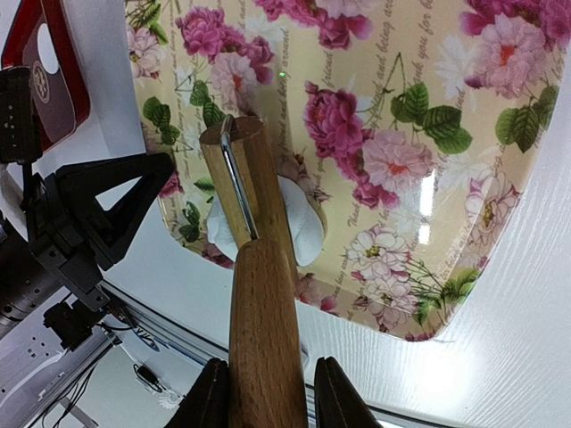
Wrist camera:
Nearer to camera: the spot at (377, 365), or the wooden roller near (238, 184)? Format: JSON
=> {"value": "wooden roller near (238, 184)"}
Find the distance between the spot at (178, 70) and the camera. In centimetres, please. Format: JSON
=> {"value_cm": 15.9}
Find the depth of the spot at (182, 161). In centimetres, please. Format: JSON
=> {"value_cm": 20.1}
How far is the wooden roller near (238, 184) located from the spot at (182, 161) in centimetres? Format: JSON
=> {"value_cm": 9.5}
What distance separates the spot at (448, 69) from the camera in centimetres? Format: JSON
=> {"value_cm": 9.4}
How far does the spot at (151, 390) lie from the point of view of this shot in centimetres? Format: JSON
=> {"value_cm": 84.5}
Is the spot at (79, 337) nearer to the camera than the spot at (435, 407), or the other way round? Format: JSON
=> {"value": "spot at (435, 407)"}
